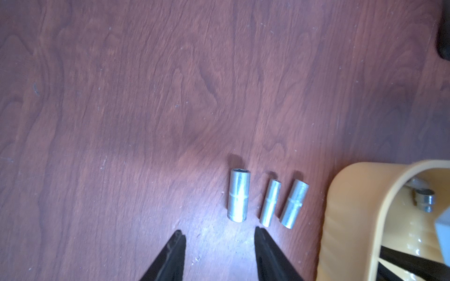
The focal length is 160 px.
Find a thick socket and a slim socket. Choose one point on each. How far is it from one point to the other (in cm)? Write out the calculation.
Thick socket: pixel (239, 175), depth ≈ 15.2 cm
Slim socket: pixel (271, 199), depth ≈ 16.6 cm
Gap in the image plane ≈ 4.4 cm
Depth gap = 16.6 − 15.2 = 1.4 cm
Straight-line distance = √(gap in the image plane² + depth gap²) = √(4.4² + 1.4²) = 4.6 cm
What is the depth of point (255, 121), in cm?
16.9
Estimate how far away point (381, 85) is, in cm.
18.7
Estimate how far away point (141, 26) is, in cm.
14.9
